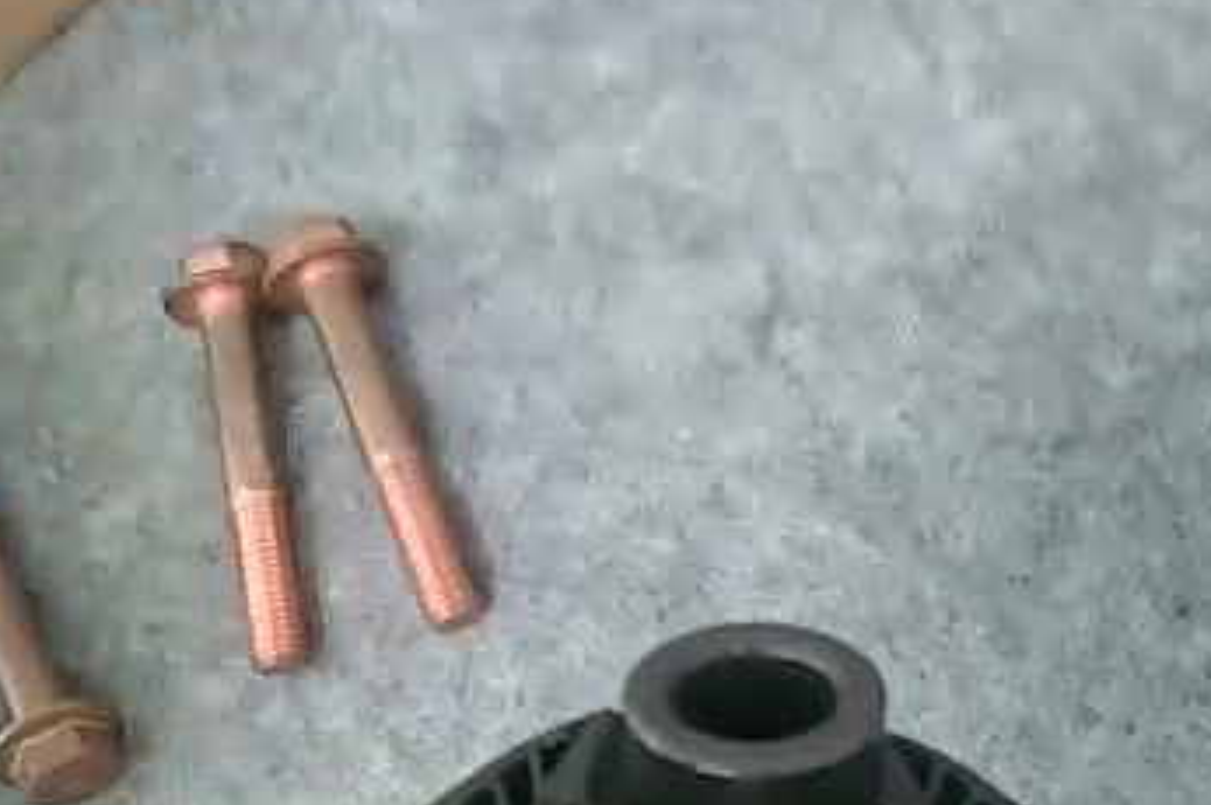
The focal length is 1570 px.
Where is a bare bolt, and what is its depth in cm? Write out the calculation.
Location: (323, 274)
Edge pixels: (297, 222), (482, 592)
Apparent size = sqrt((482 - 297)^2 + (592 - 222)^2) = 414 px
Actual size: about 7.1 cm
Depth = focal length * actual size / apparent size = 1570 * 7.1 / 414 = 26.9 cm
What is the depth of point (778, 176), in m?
0.27
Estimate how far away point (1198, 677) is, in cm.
22.7
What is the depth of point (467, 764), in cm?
24.9
